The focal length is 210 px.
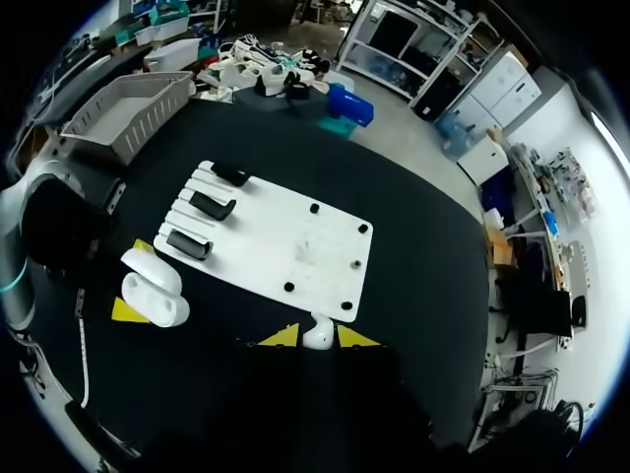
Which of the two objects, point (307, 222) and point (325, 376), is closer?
point (325, 376)

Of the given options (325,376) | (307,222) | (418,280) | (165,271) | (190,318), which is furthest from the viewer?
(418,280)

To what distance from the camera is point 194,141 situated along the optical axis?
0.294 meters

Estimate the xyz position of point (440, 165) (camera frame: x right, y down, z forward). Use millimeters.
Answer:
(1364, -927, 1917)

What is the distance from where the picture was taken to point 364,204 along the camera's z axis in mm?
350

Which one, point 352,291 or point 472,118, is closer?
point 352,291

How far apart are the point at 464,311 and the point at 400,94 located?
10.743 feet

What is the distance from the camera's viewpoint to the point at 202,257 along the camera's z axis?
0.222 meters

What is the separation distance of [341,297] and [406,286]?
12.3 cm

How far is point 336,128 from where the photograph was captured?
1.071 metres

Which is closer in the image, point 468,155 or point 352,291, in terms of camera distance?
point 352,291

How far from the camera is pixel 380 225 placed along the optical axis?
345 millimetres

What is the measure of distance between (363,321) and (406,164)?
181.5cm

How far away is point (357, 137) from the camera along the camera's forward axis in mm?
1605

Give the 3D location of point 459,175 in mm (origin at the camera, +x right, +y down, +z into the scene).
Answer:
(1701, -871, 2001)

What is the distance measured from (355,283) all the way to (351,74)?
316.5 centimetres

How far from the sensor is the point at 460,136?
1795mm

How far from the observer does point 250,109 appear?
0.357 meters

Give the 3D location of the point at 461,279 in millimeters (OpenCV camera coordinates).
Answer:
(308, 69, 372)

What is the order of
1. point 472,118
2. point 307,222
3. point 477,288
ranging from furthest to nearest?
point 472,118
point 477,288
point 307,222

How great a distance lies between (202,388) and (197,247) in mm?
183

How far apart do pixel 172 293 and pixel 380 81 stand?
3.244 m

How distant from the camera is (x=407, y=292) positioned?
1.043ft
